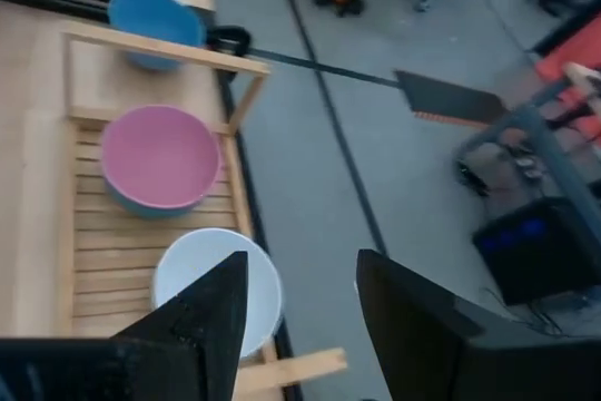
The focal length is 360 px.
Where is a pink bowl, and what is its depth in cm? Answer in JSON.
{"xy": [159, 144], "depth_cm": 49.6}
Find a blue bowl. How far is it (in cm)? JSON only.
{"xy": [159, 20], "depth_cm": 63.7}
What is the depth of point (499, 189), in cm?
246.7
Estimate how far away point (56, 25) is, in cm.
58.7
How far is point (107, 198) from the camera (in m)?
0.48
